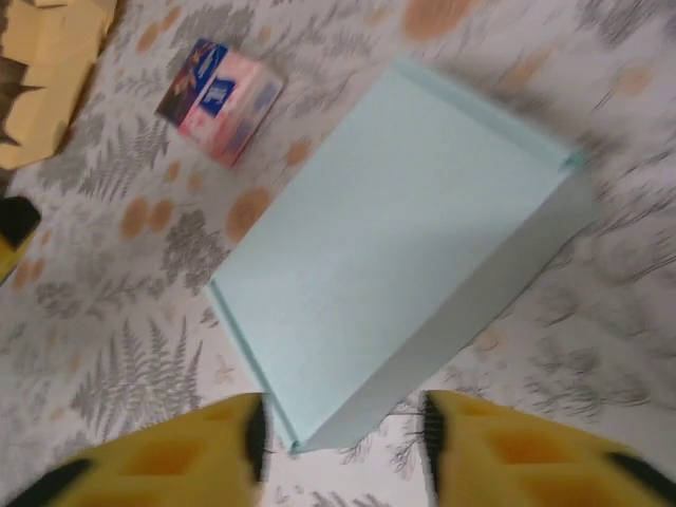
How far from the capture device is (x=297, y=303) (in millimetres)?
181

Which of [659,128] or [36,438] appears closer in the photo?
[659,128]

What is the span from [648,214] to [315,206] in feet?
0.44

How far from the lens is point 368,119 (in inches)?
7.45

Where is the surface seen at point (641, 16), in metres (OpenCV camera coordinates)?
(0.131, -0.103, 0.178)

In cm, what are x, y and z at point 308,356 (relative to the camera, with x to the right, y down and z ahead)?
(-1.3, 4.3, 17.0)

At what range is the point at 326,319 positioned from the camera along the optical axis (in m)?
0.17

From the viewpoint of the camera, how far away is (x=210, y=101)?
0.29m

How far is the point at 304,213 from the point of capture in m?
0.19

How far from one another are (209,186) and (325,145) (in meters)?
0.15

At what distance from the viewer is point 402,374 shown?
0.17 metres

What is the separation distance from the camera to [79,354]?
34.8cm

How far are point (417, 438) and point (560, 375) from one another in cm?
6.4

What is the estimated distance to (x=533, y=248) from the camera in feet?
0.51

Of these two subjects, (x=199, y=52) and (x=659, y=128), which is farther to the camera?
(x=199, y=52)

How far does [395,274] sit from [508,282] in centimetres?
4.5

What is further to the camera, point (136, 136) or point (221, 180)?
point (136, 136)

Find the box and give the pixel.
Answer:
(391,238)
